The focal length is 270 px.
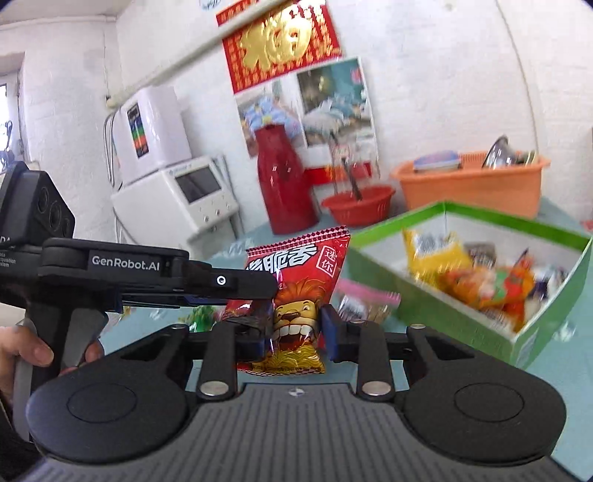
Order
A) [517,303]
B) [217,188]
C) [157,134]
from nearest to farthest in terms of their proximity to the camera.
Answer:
[517,303]
[157,134]
[217,188]

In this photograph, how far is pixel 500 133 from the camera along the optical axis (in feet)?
1.68

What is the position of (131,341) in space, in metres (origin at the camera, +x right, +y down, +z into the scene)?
(-0.280, 0.169, 0.382)

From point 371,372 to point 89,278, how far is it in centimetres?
11.4

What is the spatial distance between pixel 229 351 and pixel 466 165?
688 millimetres

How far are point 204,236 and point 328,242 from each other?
0.72 meters

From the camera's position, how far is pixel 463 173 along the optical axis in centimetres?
37.2

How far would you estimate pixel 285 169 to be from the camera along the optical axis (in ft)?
2.23

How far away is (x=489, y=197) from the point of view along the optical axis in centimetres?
37.7

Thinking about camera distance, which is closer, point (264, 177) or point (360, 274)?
point (360, 274)

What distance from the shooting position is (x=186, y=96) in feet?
2.77

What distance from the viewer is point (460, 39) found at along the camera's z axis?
453 millimetres

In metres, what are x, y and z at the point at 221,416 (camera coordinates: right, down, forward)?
(-0.015, 0.036, 0.047)

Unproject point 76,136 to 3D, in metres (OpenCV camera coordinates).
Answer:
(-0.897, -0.423, 0.792)

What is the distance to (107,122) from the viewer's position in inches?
28.15

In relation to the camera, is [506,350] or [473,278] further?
[473,278]

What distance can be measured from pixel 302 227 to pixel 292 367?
608 mm

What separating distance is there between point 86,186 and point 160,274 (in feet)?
3.62

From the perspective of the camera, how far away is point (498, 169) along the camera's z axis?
33.9 cm

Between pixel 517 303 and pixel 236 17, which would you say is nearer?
pixel 517 303

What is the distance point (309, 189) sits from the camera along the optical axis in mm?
733

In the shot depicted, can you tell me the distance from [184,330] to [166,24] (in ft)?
3.97

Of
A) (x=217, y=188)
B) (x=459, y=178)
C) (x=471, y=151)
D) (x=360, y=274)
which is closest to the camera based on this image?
(x=360, y=274)
